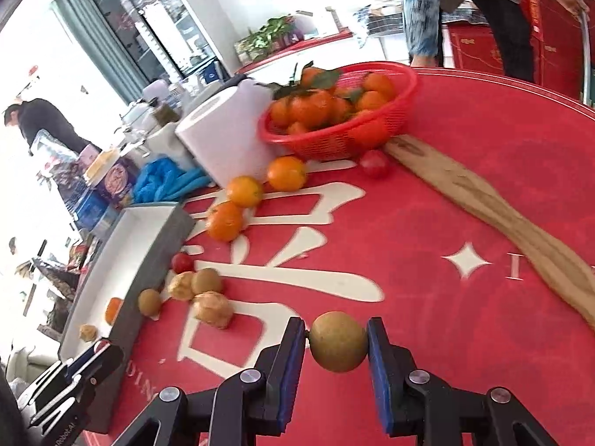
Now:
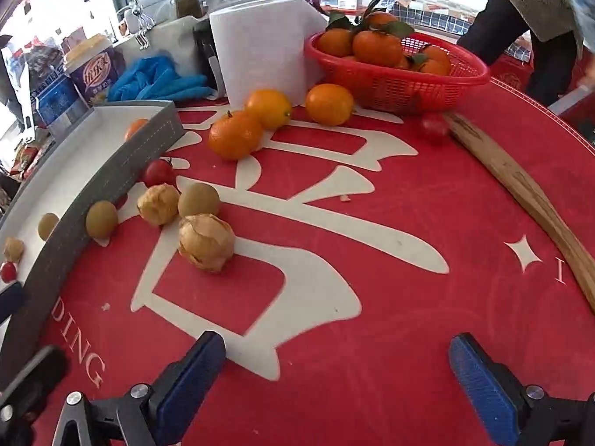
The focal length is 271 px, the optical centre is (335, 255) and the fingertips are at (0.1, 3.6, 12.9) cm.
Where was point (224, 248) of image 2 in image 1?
[220, 313]
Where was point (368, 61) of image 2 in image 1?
[307, 123]
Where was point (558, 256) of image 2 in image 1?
[513, 252]
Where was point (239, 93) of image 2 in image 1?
[224, 181]
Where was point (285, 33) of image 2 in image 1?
[240, 121]
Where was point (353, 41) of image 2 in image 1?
[290, 110]
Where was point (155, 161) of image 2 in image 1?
[177, 253]
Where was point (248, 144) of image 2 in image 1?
[234, 227]
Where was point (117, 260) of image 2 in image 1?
[165, 328]
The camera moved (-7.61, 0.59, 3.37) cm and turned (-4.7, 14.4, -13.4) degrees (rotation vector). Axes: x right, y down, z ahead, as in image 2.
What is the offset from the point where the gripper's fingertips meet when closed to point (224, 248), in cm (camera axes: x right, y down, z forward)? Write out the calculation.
Same point in image 1: (220, 313)
Lens distortion: too large to triangulate
Depth by eye ~ 12.2 cm
Right of the camera ~ -5.3 cm
Down from the camera ~ -0.3 cm
Offset = (right, down, depth) - fingertips = (-5.3, -0.3, 12.2) - (0.1, 3.6, 12.9) = (-5.4, -3.9, -0.7) cm
Would closing now pinch that exact spot? no
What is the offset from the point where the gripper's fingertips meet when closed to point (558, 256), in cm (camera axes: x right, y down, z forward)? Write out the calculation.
Same point in image 1: (513, 252)
Lens distortion: too large to triangulate
Depth by eye ~ 13.5 cm
Right of the camera ~ 14.9 cm
Down from the camera ~ 0.1 cm
Offset = (right, down, depth) - fingertips = (14.9, 0.1, 13.5) - (0.1, 3.6, 12.9) = (14.8, -3.5, 0.6) cm
Would closing now pinch that exact spot? no
